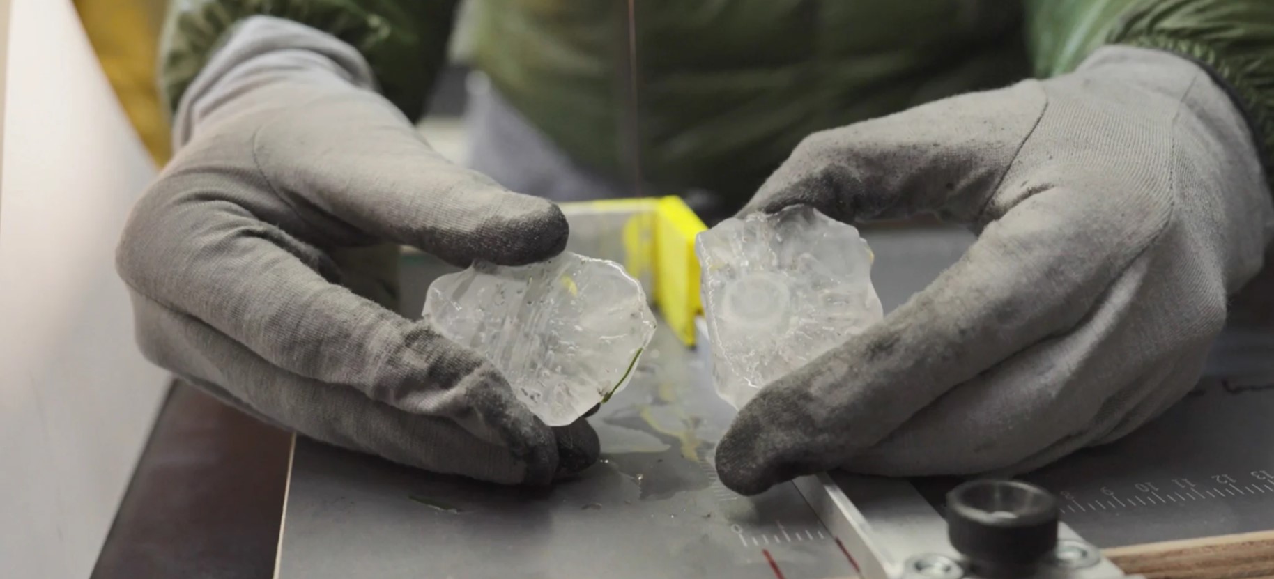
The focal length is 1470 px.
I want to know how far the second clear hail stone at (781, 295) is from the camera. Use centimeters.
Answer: 46.4 centimeters.
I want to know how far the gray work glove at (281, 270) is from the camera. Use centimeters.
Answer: 46.1 centimeters.
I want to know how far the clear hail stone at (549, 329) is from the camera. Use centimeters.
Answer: 46.2 centimeters.
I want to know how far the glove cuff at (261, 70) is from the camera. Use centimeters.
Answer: 59.6 centimeters.
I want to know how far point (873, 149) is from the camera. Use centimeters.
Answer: 47.4 centimeters.
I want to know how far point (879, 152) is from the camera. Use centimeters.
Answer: 47.3 centimeters.
